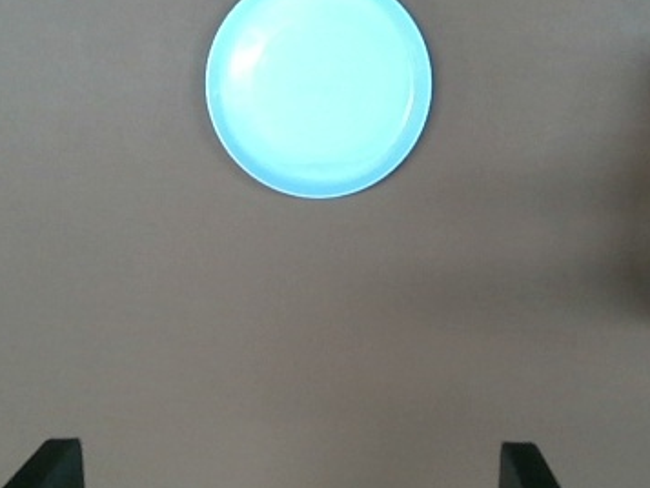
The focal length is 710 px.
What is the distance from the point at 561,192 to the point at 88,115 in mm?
416

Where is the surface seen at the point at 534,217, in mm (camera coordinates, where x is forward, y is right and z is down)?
(619, 184, -24)

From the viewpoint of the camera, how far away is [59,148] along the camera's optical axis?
610mm

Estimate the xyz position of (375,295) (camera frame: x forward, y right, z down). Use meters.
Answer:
(0.634, 0.046, 0.046)

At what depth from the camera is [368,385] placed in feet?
2.14

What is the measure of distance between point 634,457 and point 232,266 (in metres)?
0.42

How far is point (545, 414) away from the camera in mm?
656

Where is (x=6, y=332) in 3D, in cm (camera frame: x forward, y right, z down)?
(64.5, -28.9, 8.0)

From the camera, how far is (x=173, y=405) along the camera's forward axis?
2.156 feet

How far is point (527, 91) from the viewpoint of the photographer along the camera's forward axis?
23.47 inches

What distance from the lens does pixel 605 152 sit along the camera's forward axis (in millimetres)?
606

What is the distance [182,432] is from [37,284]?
18.9 centimetres

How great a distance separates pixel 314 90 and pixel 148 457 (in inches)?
14.65

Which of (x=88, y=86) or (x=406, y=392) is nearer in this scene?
(x=88, y=86)

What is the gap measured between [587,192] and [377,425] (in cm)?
28.3

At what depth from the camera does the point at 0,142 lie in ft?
2.00

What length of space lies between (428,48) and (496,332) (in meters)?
0.26

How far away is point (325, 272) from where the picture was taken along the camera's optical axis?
630mm

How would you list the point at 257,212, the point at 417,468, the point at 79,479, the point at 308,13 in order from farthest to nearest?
the point at 417,468
the point at 257,212
the point at 308,13
the point at 79,479

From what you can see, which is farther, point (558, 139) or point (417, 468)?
point (417, 468)

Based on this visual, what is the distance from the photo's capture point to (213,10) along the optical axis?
1.918ft

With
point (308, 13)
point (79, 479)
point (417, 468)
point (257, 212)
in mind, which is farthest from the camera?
point (417, 468)

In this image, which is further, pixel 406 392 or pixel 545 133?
pixel 406 392
